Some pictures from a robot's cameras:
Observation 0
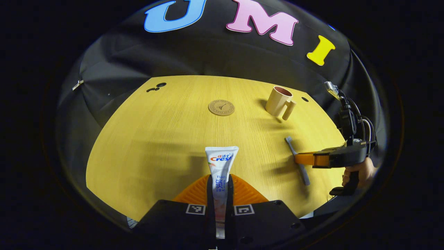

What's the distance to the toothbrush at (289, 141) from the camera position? 12.1 inches
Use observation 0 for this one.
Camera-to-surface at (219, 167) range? 5.1 inches
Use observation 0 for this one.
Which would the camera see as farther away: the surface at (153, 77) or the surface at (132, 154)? the surface at (153, 77)
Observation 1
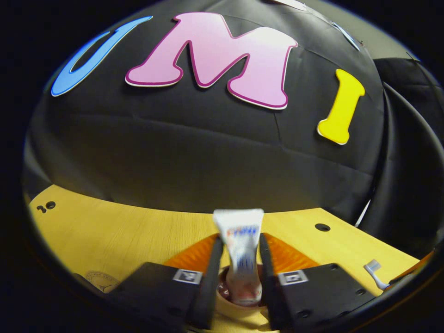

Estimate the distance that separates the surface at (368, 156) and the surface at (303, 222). 20.3 inches
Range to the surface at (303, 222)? 14.8 inches
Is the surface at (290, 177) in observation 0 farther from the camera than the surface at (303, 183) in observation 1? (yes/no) no
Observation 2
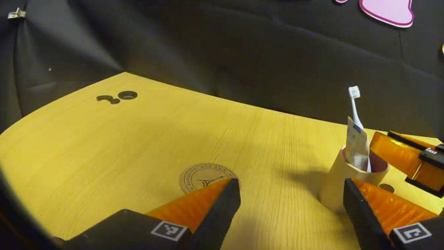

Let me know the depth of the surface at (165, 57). 21.3 inches
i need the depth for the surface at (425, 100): 15.0 inches
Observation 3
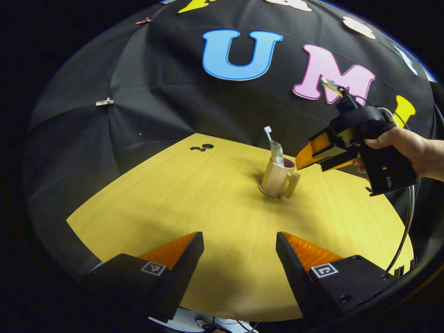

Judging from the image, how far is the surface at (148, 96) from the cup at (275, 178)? 27.0 inches
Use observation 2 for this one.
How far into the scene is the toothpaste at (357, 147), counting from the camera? 8.4 inches
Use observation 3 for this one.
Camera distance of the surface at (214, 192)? 15.4 inches
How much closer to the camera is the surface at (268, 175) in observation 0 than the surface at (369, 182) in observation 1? 9.6 inches
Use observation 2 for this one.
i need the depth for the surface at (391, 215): 3.0 inches
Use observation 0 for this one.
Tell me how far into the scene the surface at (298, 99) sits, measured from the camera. 20.5 inches
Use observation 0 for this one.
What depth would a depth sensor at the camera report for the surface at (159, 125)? 11.6 inches
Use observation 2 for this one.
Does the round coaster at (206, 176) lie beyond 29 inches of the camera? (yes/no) no
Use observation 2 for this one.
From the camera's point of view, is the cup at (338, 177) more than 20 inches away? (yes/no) no
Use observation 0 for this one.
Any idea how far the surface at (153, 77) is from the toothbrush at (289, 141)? 29.7 inches
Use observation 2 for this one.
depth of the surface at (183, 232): 3.5 inches
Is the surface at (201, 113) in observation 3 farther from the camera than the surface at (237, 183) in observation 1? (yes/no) yes
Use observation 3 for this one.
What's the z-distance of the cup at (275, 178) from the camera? 14.7 inches
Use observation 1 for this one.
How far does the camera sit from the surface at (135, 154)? 11.5 inches
